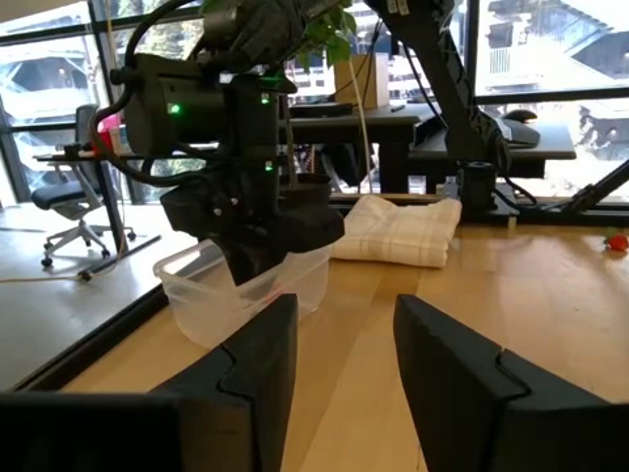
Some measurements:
- more distant of pixel (x=97, y=310) / pixel (x=606, y=338): Pixel (x=97, y=310).
- sensor-to-pixel (x=464, y=396) distance: 7 centimeters.
- camera-to-pixel (x=59, y=362) distance: 39 centimeters.
- estimated depth of pixel (x=232, y=434): 5 centimeters.
- camera range to pixel (x=422, y=190): 108 centimeters.
